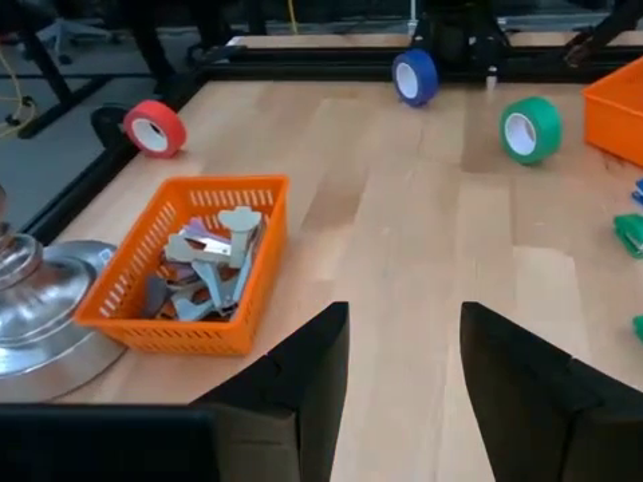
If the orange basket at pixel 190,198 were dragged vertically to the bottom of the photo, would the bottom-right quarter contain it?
No
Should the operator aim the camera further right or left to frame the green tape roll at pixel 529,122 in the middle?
Right
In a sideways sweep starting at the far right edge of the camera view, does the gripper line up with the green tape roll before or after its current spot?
Before
